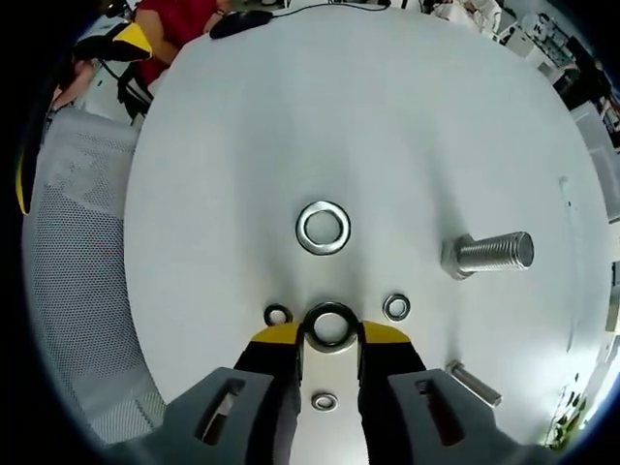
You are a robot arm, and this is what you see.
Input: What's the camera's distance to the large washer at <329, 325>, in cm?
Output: It's about 12.6 cm away.
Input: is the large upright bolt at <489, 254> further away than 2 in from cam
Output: yes
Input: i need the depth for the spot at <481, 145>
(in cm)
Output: It's roughly 14.4 cm from the lens.
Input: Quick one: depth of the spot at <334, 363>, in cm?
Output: The camera is 12.2 cm from the spot at <334, 363>.
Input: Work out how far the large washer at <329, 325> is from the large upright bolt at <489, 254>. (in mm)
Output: It comes to 106 mm.
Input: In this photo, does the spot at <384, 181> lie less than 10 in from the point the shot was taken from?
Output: yes
